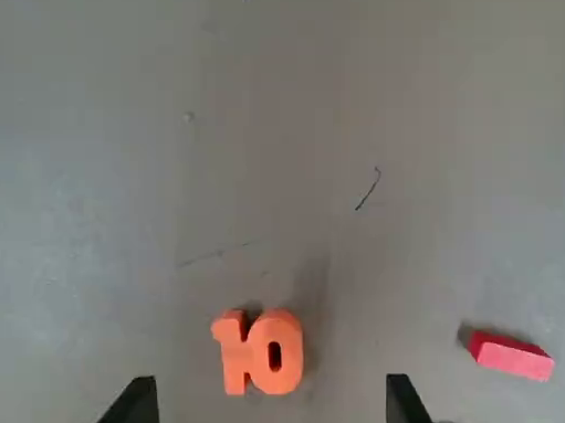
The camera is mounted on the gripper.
Can you tell me the distance from the gripper's fingers to the small red flat block seen at (511,357)?
A) 103 mm
B) 64 mm
C) 40 mm
D) 25 mm
=> A) 103 mm
